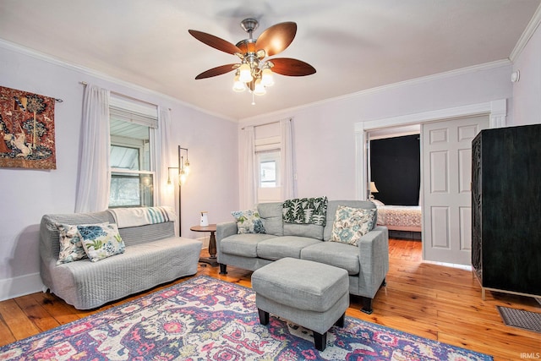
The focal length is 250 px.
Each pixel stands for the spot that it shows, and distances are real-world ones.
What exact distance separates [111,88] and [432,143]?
4.52m

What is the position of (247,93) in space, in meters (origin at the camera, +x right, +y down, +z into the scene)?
(-0.37, -1.39, 4.05)

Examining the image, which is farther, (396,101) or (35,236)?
(396,101)

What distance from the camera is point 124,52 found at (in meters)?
2.78

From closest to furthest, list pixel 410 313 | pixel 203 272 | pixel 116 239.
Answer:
pixel 410 313
pixel 116 239
pixel 203 272

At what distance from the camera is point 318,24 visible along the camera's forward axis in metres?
2.34

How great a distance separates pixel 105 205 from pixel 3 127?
1230 millimetres

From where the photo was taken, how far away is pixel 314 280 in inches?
69.1

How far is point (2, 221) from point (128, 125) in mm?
1767

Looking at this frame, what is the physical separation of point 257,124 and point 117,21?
125 inches

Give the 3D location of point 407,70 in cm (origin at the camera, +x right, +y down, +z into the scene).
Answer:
(179, -144, 332)

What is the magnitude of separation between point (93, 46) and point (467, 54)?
4.14 metres

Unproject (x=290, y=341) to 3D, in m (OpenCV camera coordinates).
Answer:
(0.14, 1.14, 1.80)

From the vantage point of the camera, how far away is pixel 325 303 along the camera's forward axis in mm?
1653

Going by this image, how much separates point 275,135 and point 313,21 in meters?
2.82

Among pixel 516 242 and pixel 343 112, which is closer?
pixel 516 242

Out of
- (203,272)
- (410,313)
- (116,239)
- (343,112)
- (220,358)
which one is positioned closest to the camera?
(220,358)

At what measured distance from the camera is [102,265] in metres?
2.37

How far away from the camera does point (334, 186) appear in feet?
14.2

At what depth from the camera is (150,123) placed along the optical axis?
12.8 feet

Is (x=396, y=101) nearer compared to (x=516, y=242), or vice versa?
(x=516, y=242)

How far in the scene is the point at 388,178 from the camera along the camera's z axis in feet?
22.7

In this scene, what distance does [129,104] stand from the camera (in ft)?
11.9
